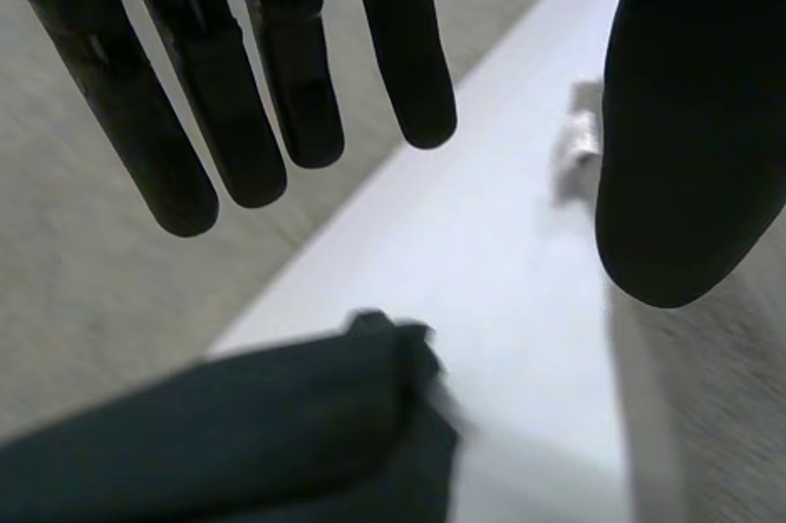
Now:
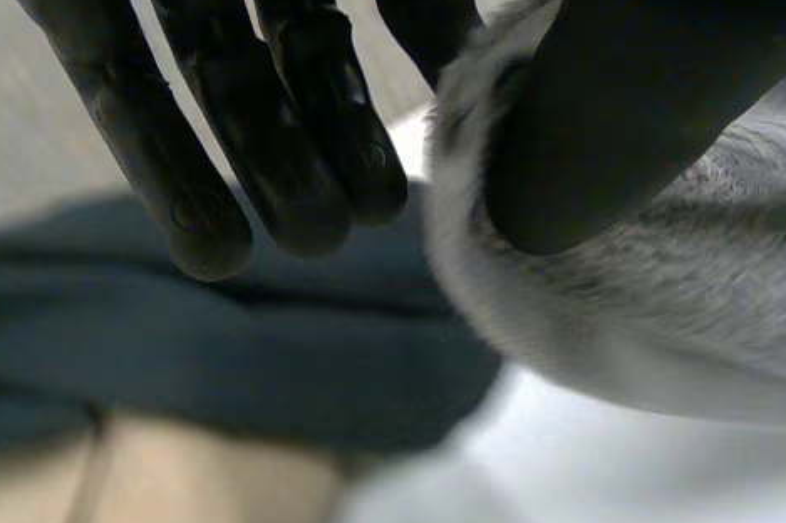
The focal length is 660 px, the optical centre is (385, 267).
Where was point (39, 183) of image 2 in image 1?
out of view
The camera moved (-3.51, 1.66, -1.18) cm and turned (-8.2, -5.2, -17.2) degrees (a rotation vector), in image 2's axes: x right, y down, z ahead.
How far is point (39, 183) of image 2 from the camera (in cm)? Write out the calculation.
In image 1: out of view, so can't triangulate
Estimated depth: about 63.0 cm
